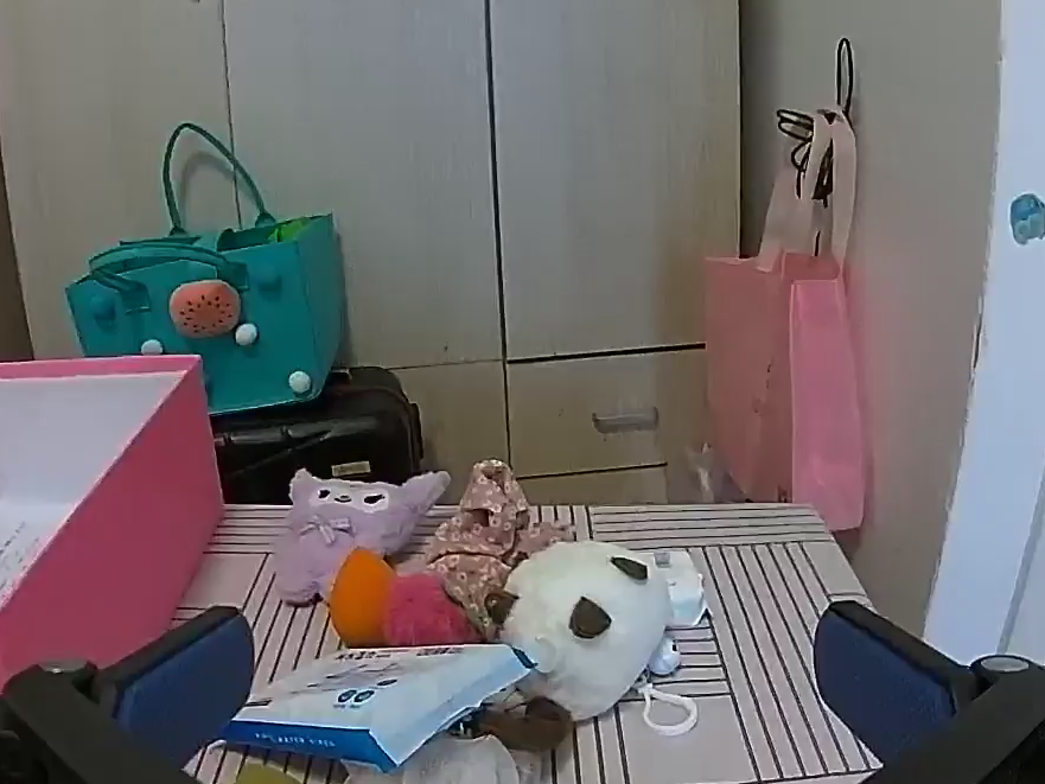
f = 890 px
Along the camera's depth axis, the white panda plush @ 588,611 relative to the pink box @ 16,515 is closer.
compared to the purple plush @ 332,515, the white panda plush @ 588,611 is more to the right in this shot.
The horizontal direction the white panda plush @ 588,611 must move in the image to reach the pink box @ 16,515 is left.
